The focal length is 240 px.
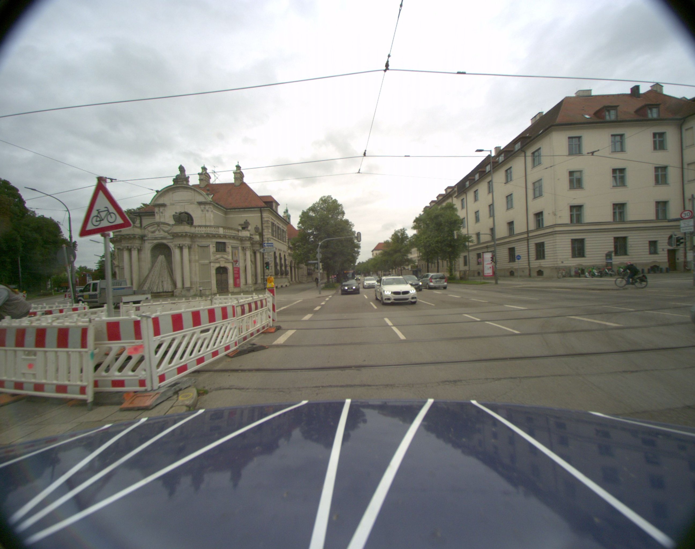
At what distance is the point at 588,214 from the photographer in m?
29.4

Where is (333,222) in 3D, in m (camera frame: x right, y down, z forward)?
(-1.99, -7.36, 32.75)

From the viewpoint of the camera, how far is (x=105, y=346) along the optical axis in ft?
10.0

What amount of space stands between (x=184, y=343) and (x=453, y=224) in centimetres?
3895

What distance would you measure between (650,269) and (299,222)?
146ft

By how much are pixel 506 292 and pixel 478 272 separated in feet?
97.9

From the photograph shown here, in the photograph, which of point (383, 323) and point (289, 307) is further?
point (289, 307)

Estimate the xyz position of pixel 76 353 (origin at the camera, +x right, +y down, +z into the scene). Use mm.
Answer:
(-3249, 905, 2912)

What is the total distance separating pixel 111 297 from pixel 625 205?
54455 millimetres

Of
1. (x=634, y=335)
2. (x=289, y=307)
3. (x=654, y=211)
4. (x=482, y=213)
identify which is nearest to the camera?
(x=634, y=335)

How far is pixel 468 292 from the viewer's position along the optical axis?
21271 millimetres

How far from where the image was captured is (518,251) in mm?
36152

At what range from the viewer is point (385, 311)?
38.8 feet

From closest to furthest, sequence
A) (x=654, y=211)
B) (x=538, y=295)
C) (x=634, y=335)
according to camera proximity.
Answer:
(x=634, y=335)
(x=538, y=295)
(x=654, y=211)

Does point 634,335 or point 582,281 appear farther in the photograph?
point 582,281

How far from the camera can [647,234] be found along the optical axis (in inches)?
1156

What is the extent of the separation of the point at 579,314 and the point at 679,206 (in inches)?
1513

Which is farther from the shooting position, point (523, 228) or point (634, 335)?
point (523, 228)

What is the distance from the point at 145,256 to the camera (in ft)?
92.9

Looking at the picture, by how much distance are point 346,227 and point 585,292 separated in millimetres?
24942

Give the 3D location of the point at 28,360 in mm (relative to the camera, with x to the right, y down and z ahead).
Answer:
(-4061, 1056, 3090)

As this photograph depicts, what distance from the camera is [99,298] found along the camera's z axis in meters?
19.7

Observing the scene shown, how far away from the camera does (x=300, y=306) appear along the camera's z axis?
15355 mm
